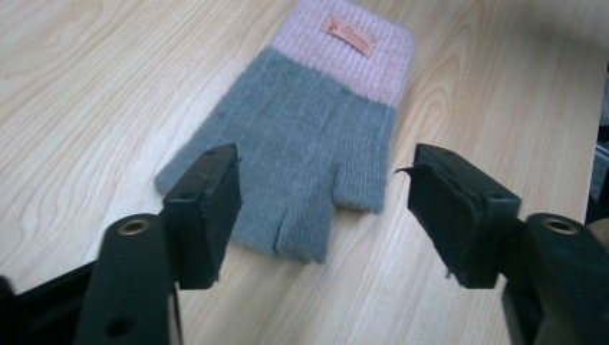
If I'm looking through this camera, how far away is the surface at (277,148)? Roughly 16.7 cm.
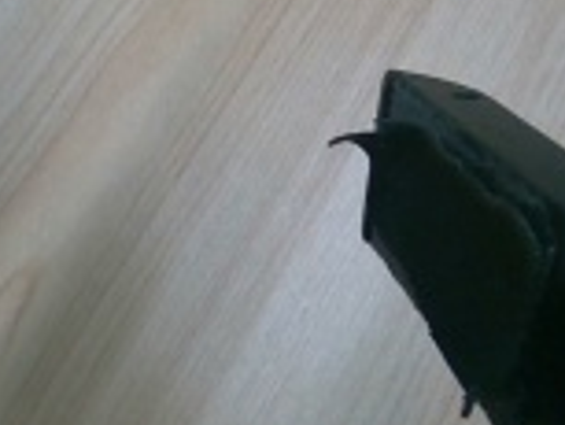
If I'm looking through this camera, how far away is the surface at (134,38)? Roughly 16.3 cm.
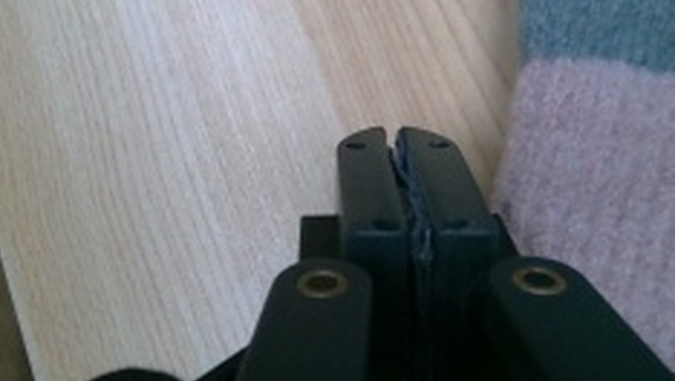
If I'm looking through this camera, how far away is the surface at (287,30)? Roughly 12.9 cm.
